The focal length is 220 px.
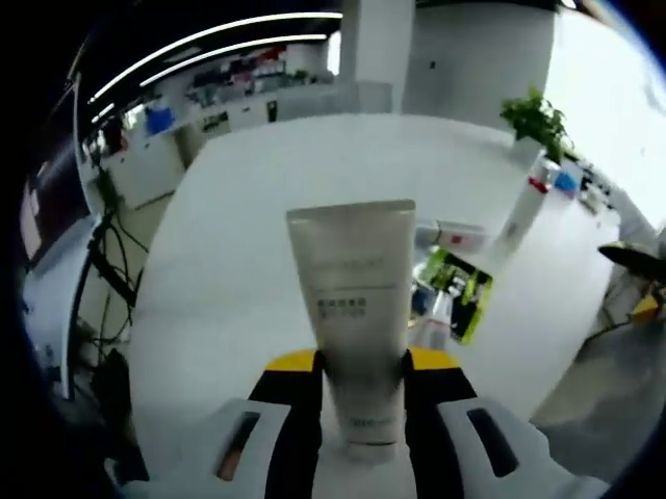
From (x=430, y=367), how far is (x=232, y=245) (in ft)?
1.03

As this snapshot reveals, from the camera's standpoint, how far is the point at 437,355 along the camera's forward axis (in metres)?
0.09

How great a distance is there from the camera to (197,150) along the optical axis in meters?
2.08

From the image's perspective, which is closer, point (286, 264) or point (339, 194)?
point (286, 264)

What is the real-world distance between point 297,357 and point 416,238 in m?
0.26

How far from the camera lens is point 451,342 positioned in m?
0.21

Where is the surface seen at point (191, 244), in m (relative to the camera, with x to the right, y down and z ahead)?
(-0.272, -0.018, 0.298)

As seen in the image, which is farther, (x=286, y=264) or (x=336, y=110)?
(x=336, y=110)

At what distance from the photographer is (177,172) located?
1.71 meters

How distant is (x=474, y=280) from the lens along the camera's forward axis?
0.27 metres

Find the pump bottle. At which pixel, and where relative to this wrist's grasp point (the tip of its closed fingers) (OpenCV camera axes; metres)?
(524,208), offset (0.275, -0.126, 0.145)

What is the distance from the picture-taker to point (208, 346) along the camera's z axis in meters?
0.19

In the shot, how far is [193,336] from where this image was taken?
0.653 feet

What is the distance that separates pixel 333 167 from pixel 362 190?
0.12 m

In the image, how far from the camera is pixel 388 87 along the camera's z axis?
149.9cm

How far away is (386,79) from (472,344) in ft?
9.39

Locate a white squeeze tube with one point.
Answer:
[352, 303]

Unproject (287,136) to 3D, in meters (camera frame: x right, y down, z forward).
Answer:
(-0.226, -0.406, 0.652)

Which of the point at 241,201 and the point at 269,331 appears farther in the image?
the point at 241,201
